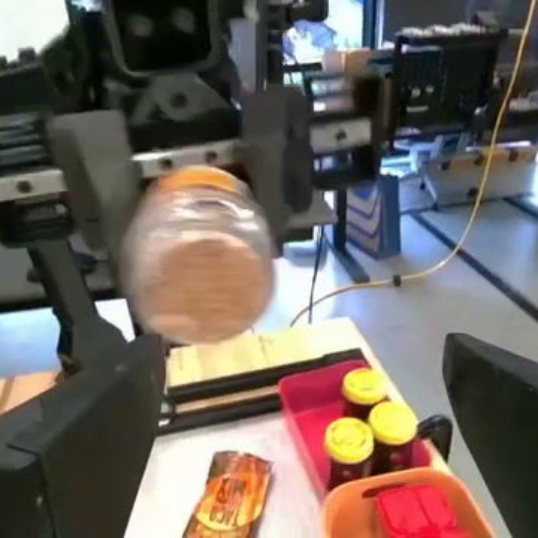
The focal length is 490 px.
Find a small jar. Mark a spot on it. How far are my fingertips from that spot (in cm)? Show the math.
Where the fingertips would meet: at (308, 352), depth: about 10.9 cm
Small jar: at (348, 435), depth: about 50.3 cm
Ahead = object depth - fingertip depth = 50.3 - 10.9 = 39.4 cm
Right of the fingertips: about 8.0 cm
Down from the fingertips: about 15.4 cm
Straight-line distance = sqrt(ahead^2 + right^2 + down^2) = sqrt(39.4^2 + 8.0^2 + 15.4^2) = 43.1 cm
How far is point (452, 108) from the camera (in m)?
2.212
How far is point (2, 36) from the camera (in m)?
2.604
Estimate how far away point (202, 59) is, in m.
0.214
